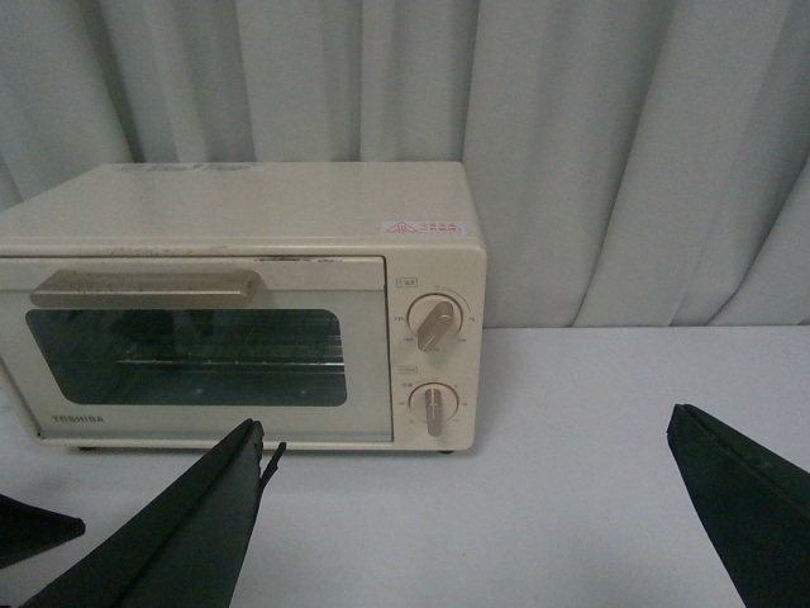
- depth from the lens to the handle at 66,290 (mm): 303
